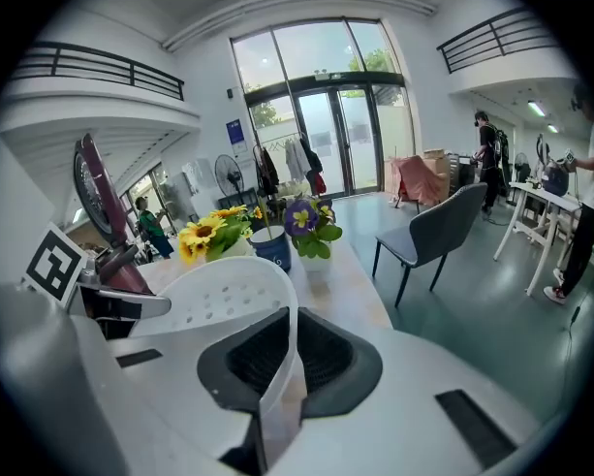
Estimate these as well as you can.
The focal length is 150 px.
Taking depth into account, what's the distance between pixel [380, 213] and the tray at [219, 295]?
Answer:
Estimated: 2.5m.
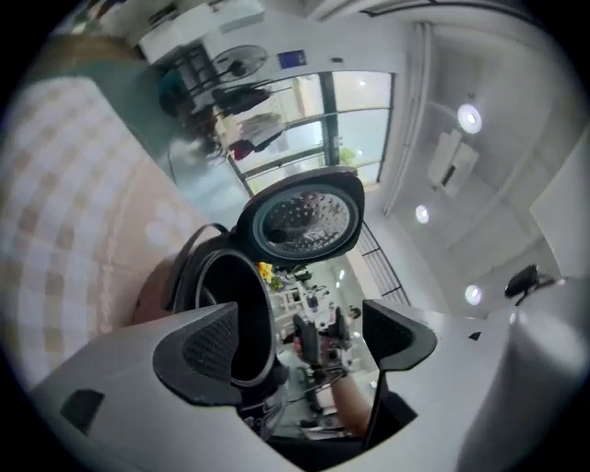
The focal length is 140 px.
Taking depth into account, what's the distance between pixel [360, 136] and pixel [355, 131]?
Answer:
Estimated: 0.3m.
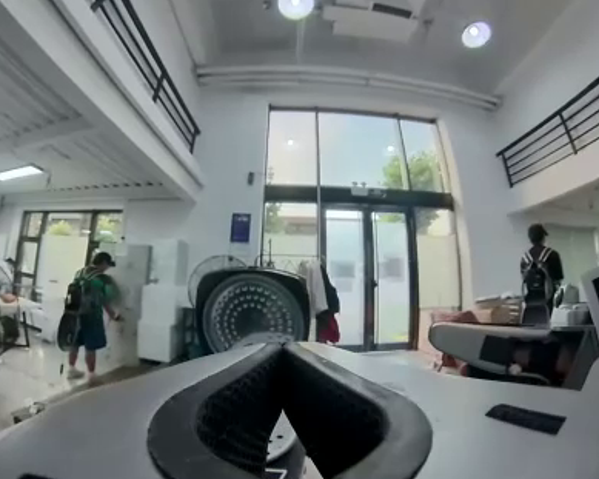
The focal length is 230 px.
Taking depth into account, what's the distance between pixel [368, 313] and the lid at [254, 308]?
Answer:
Estimated: 3.5m.
